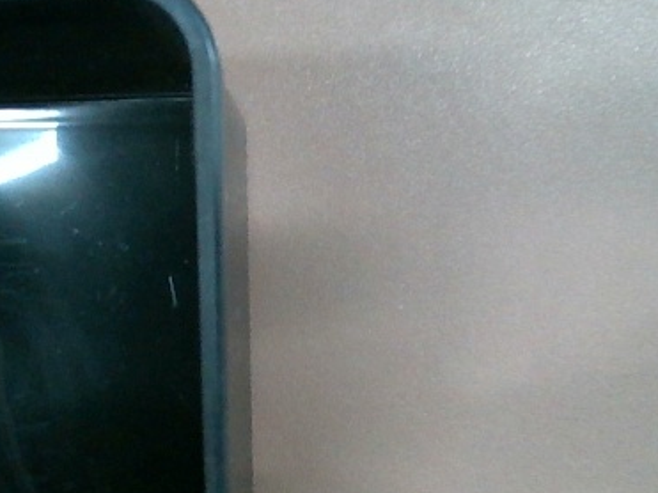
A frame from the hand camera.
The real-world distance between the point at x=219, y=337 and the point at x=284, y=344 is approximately 11.1 cm.
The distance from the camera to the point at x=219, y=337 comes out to 9.7 cm.
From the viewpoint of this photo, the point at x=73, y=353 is 18.9 cm away.
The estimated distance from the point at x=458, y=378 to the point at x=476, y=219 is 4.8 cm.
